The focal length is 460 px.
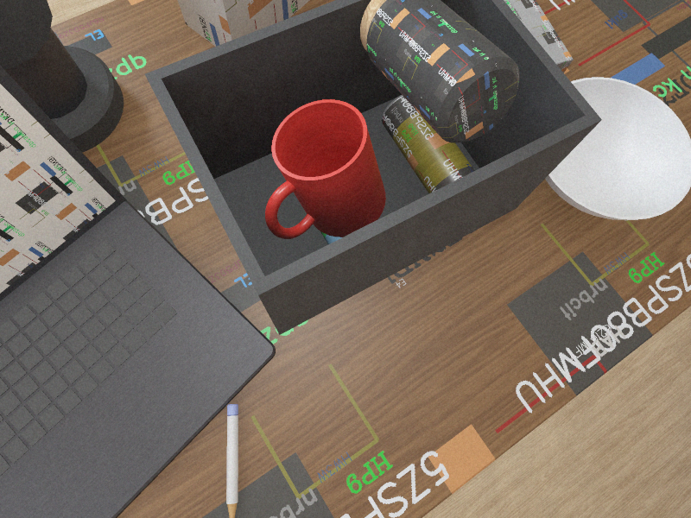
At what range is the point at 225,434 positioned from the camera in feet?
1.43

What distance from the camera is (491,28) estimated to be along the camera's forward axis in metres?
0.41

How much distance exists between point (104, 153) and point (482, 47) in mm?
418

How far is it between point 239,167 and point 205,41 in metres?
0.19

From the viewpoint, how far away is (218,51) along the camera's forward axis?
36.7 cm

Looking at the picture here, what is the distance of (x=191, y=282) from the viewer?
0.47 m

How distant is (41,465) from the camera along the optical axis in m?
0.41

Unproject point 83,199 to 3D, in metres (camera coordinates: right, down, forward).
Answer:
(-0.257, -0.058, 0.452)

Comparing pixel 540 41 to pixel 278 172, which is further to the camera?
pixel 540 41

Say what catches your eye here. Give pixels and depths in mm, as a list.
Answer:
- can (424, 147): 486 mm
- pen (232, 459): 420 mm
- bowl (625, 155): 549 mm
- mug (323, 152): 431 mm

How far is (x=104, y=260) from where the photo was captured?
470 mm

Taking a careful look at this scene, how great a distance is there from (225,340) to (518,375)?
29.7 centimetres

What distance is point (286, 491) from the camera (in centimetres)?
42.4

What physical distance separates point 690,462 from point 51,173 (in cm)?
158.3

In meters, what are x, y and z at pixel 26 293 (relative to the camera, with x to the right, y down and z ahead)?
(-0.316, 0.034, 0.456)

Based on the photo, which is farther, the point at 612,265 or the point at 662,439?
the point at 662,439

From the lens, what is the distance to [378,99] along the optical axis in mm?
546
